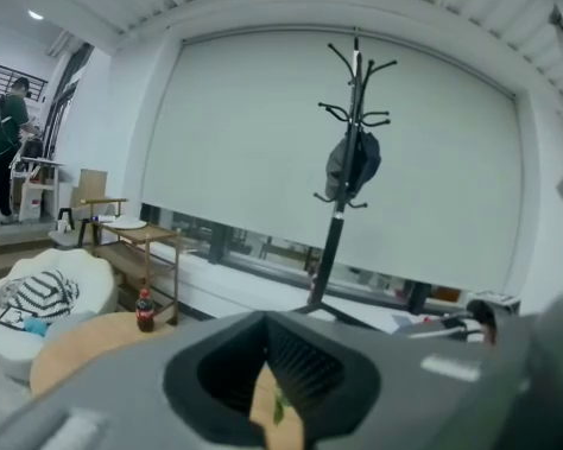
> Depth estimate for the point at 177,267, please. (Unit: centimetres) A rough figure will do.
100
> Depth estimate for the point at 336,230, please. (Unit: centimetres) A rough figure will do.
70
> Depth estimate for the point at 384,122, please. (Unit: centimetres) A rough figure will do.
61
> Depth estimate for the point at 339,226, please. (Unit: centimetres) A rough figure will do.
69
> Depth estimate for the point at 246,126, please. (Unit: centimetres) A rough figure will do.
122
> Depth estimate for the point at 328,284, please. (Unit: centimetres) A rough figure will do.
140
